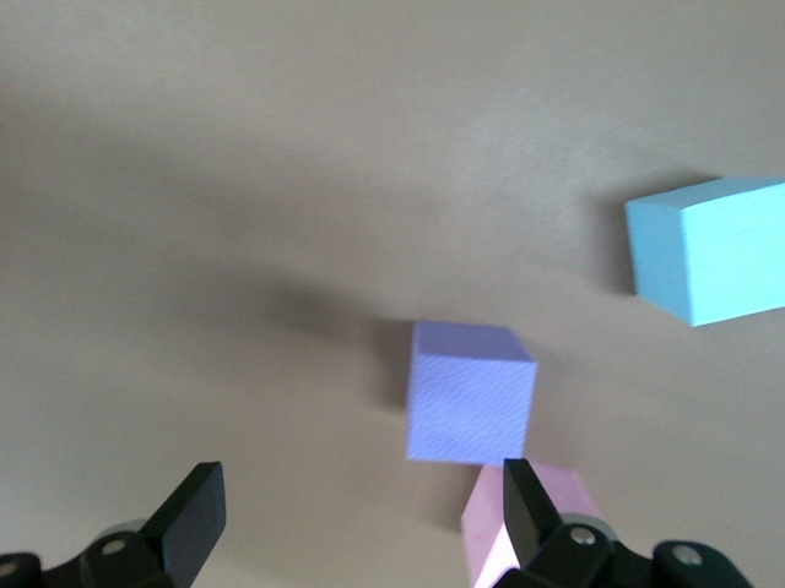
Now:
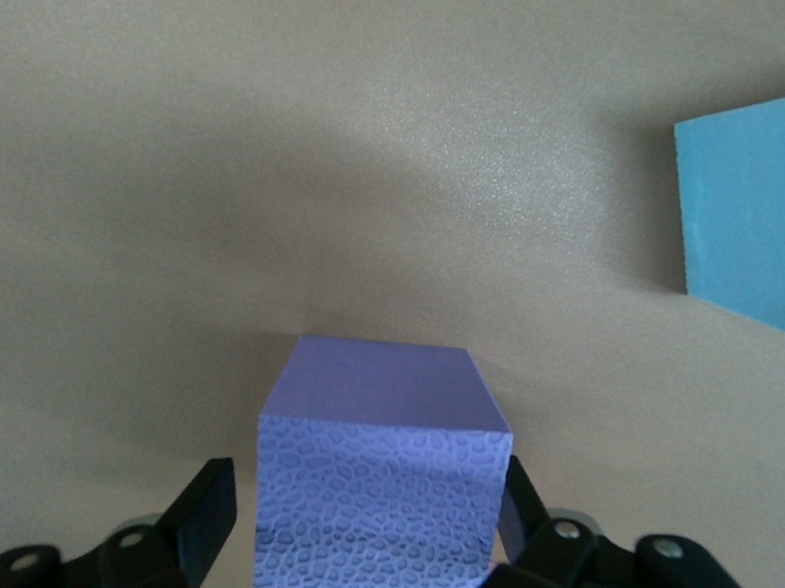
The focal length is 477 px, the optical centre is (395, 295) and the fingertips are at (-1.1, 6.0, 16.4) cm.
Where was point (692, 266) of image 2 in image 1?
[638, 279]
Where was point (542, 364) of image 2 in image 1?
[555, 336]
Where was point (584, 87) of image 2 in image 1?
[573, 183]
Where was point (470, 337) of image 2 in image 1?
[512, 320]
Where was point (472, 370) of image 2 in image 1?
[515, 337]
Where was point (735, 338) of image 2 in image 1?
[667, 322]
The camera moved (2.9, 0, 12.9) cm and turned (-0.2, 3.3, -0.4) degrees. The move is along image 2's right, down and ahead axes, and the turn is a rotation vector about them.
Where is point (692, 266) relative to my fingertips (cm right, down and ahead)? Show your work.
Match in image 1: (638, 279)
Lens distortion: small
Corrected for the turn = (638, 279) rotated by (0.2, -3.3, 0.4) degrees = (604, 279)
Disparity in x = 604 - 692 = -88 px
Pixels from centre = 604 - 395 = 209 px
Depth = (focal length * move right - pixels from centre * move ahead) / disparity = (477 * 2.9 - 209 * 12.9) / (-88) = (1383.3 - 2696.1) / (-88) = -1312.8 / (-88) = 14.9 cm
Right of the camera ≈ 9.4 cm
Down from the camera ≈ -0.9 cm
From the fingertips = (right, down, depth) - fingertips = (9.4, -0.9, 14.9) - (-1.1, 6.0, 16.4) = (10.5, -6.9, -1.5) cm
Between the fingers? no
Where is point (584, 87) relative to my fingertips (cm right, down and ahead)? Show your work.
Match in image 1: (573, 183)
Lens distortion: small
Corrected for the turn = (573, 183) rotated by (0.2, -3.3, 0.4) degrees = (543, 185)
Disparity in y = 185 - 87 = 98 px
Pixels from centre = 185 - 295 = -110 px
Depth = (focal length * move down - pixels from centre * move ahead) / disparity = (477 * 0 - (-110) * 12.9) / 98 = (0 - (-1419)) / 98 = 1419 / 98 = 14.5 cm
Right of the camera = (x - centre x) * depth / focal length = (584 - 395) * 14.5 / 477 = 5.7 cm
Down from the camera = (y - centre y) * depth / focal length = (87 - 295) * 14.5 / 477 = -6.3 cm
From the fingertips = (right, down, depth) - fingertips = (5.7, -6.3, 14.5) - (-1.1, 6.0, 16.4) = (6.8, -12.3, -1.9) cm
Between the fingers? no
